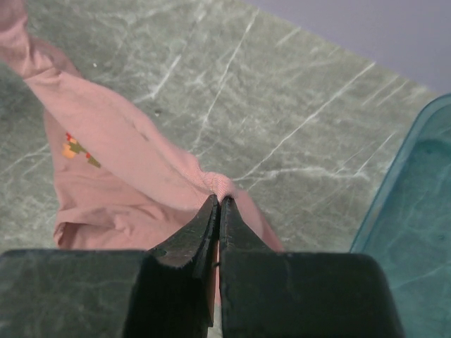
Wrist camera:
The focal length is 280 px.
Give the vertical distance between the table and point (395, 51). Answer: 15 millimetres.
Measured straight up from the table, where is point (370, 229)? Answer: 0 millimetres.
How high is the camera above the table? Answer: 441 millimetres.
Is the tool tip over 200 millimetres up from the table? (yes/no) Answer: Yes.
